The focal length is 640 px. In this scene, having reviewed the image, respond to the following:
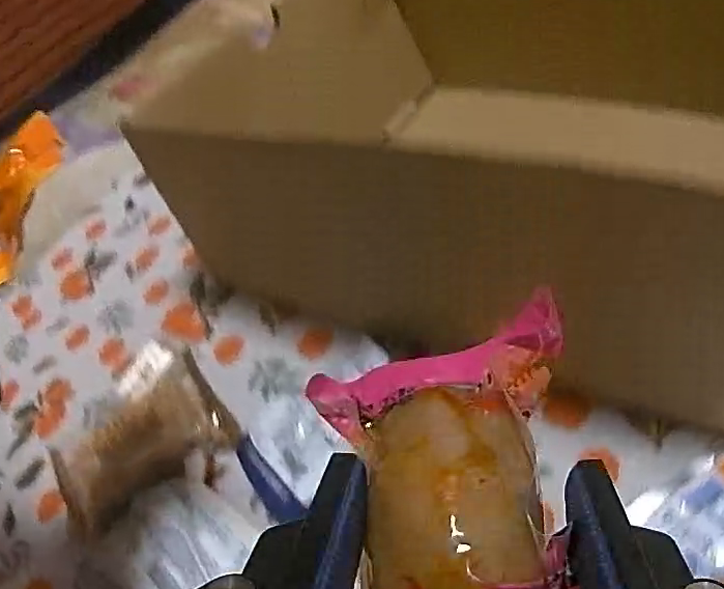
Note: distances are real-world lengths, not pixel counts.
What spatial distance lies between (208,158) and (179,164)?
3.0 cm

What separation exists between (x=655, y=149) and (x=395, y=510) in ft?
1.042

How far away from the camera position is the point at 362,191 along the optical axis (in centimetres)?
22.8

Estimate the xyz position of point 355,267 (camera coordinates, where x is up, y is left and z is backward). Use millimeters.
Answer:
(12, 3, -275)

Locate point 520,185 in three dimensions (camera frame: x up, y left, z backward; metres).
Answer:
(0.033, -0.046, -0.183)

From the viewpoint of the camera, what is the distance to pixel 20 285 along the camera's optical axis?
0.488 m

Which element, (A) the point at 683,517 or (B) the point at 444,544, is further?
(A) the point at 683,517

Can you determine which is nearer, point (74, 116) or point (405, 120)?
point (405, 120)

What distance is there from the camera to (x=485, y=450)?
113 mm

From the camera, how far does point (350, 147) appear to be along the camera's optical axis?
0.213 m

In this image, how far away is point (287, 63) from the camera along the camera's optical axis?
38.4cm

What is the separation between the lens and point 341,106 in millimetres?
419

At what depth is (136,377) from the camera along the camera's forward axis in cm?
33.5

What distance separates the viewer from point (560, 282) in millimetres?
207

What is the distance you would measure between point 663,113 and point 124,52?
2.104 ft

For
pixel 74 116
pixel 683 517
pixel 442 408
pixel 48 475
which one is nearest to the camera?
pixel 442 408

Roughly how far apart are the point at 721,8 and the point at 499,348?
29.6cm

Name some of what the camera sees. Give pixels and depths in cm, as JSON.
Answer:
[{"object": "pink snack packet", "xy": [456, 512], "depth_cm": 10.5}, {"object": "brown cracker pack", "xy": [139, 451], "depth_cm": 29.1}]
